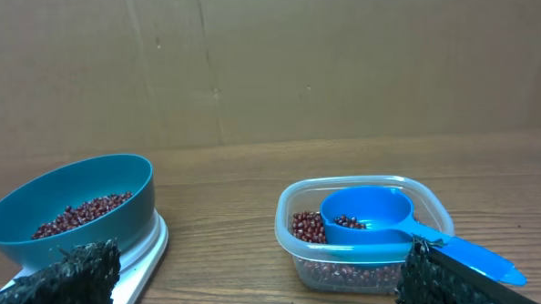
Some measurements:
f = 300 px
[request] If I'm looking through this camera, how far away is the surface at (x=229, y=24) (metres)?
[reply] 0.555 metres
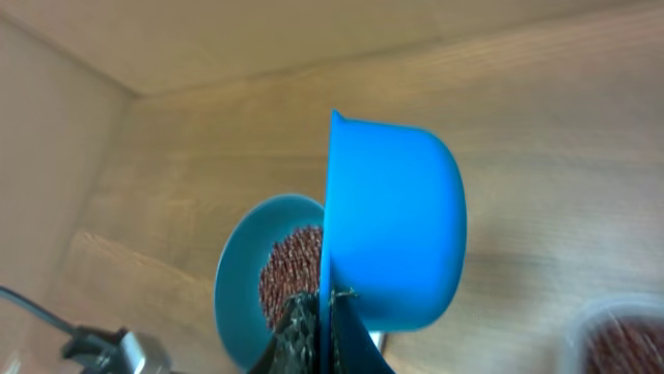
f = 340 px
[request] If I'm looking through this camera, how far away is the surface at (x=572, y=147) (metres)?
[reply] 0.310 metres
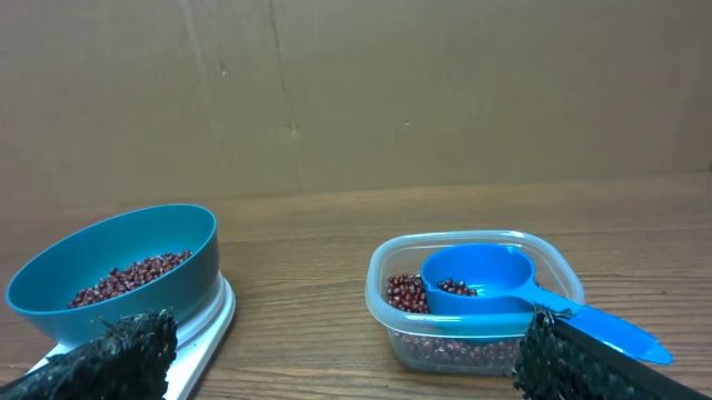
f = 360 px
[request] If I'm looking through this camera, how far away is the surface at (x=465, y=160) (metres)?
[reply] 0.604 metres
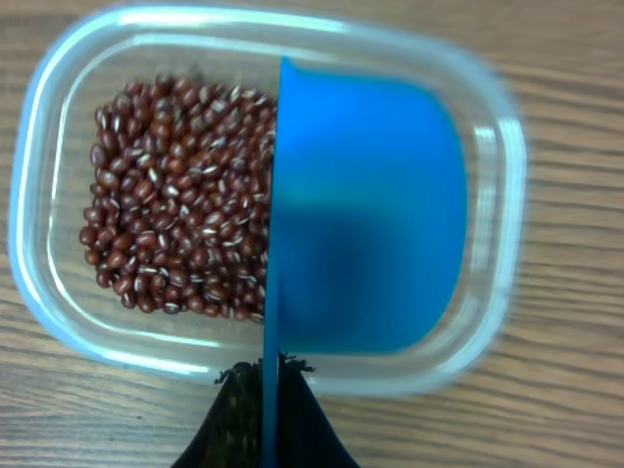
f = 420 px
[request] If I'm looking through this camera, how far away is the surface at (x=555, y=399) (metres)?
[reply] 0.218 metres
